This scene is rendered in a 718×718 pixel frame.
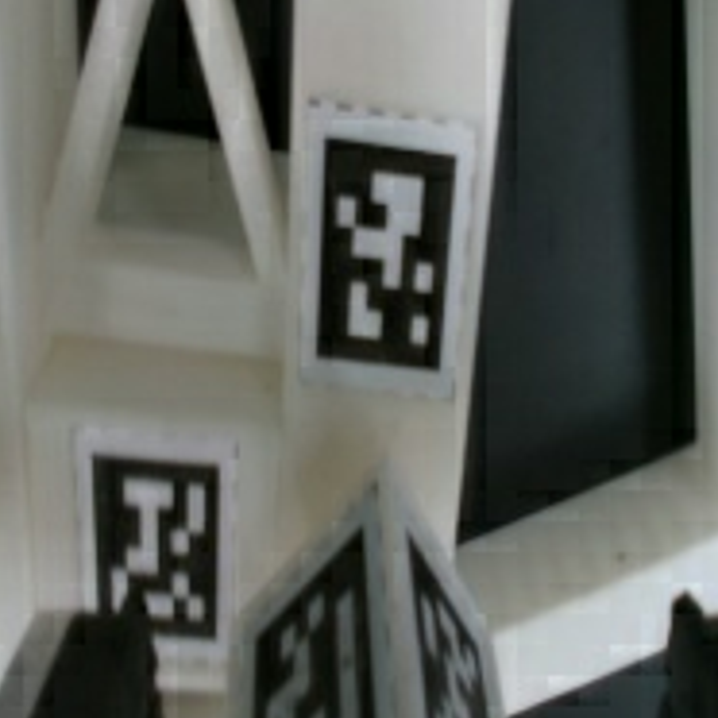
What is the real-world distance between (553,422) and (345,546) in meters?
0.145

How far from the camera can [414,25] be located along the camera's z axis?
9.2cm

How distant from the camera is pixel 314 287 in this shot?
10.0cm

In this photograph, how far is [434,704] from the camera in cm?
8.2

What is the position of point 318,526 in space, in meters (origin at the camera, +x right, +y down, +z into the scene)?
(-0.007, 0.017, 0.110)

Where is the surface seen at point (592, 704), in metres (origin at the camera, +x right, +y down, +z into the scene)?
(0.096, 0.080, 0.251)

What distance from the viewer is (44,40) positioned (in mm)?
107

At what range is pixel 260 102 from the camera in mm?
183

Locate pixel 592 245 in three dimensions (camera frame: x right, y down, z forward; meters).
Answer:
(0.078, -0.022, 0.203)

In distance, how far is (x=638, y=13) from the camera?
0.611ft

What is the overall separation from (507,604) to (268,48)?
0.128m

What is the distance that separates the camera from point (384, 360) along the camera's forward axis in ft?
0.339

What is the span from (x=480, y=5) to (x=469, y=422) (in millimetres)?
133

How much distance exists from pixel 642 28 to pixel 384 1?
132mm

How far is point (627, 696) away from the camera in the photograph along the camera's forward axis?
25.2 cm

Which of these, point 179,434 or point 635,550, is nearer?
point 179,434

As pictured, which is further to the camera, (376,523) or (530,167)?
(530,167)

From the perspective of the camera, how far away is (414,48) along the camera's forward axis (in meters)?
0.092

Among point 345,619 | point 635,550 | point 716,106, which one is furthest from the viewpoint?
point 635,550

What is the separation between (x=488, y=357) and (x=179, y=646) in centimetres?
12.7

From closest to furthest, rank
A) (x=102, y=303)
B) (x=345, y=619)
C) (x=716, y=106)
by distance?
(x=345, y=619)
(x=102, y=303)
(x=716, y=106)

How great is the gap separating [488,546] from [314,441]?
13.4 centimetres
